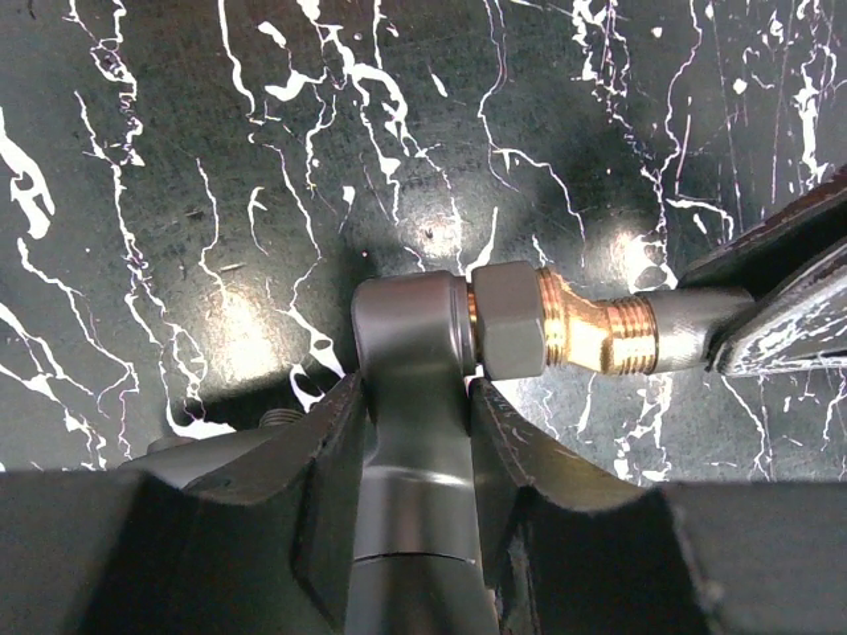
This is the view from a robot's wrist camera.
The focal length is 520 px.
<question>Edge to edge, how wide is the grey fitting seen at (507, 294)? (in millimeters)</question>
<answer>The grey fitting seen at (507, 294): about 15 mm.</answer>
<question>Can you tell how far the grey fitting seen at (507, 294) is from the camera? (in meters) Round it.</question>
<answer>Roughly 0.12 m.</answer>
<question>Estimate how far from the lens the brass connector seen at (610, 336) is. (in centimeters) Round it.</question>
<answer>12 cm.</answer>
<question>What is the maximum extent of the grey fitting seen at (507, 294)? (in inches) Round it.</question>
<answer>Looks like 1 in.</answer>
